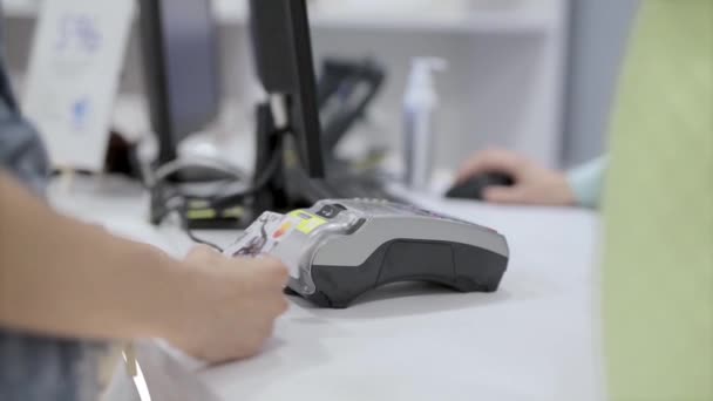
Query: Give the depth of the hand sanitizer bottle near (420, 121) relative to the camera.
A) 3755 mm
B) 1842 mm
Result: B)
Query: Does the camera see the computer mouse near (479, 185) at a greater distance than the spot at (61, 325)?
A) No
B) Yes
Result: B)
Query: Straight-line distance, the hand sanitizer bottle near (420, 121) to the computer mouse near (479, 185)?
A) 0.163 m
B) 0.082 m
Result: A)
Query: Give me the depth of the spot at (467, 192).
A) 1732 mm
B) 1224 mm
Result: A)
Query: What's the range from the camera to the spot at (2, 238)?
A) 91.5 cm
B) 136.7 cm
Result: A)
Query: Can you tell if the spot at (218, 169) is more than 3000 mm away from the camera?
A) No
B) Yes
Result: A)
